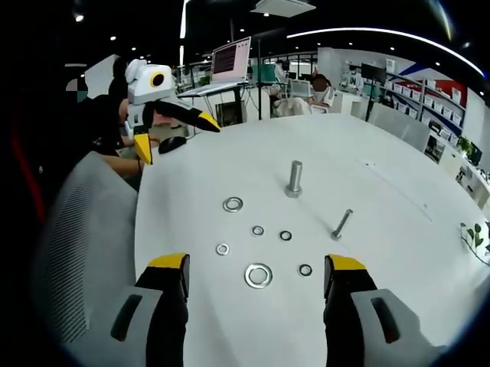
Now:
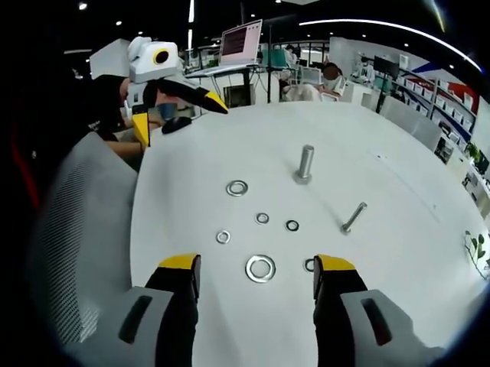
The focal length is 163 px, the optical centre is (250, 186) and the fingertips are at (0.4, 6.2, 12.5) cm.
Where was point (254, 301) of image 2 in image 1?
[254, 306]
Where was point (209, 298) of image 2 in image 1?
[204, 307]
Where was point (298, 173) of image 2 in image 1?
[289, 187]
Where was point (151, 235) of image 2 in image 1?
[153, 251]
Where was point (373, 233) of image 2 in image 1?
[363, 237]
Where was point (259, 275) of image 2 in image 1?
[257, 282]
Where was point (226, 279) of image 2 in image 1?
[226, 287]
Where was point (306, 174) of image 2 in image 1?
[296, 188]
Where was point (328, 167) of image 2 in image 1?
[318, 180]
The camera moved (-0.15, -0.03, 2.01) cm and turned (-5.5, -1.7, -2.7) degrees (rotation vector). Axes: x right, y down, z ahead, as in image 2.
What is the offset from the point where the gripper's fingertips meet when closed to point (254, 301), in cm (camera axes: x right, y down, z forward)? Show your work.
Match in image 1: (254, 306)
Lens distortion: too large to triangulate
Estimated depth ≈ 14.2 cm
Right of the camera ≈ 0.4 cm
Down from the camera ≈ 12.3 cm
Offset = (right, down, depth) − fingertips = (0.4, 12.3, 14.2) − (0.4, 6.2, 12.5) = (0.0, 6.1, 1.7) cm
Between the fingers? no
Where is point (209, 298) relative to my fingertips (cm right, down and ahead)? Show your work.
Match in image 1: (204, 307)
Lens distortion: too large to triangulate
Estimated depth ≈ 14.4 cm
Right of the camera ≈ -4.6 cm
Down from the camera ≈ 12.4 cm
Offset = (right, down, depth) − fingertips = (-4.6, 12.4, 14.4) − (0.4, 6.2, 12.5) = (-5.0, 6.2, 1.9) cm
Between the fingers? no
